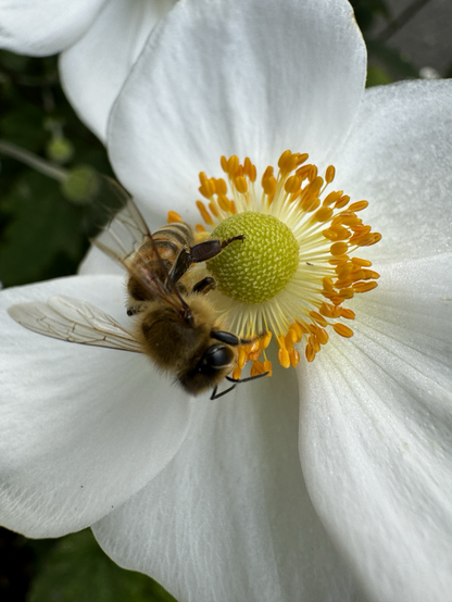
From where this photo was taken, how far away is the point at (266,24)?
Around 8.4 cm

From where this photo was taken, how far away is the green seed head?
Around 8.1 cm

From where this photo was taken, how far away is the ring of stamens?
Around 8.8 cm

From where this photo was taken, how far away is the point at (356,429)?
Around 7.8 cm

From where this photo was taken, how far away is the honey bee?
Around 7.6 cm

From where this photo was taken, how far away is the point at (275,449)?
Around 8.3 cm

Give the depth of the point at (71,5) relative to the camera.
Around 8.7 cm

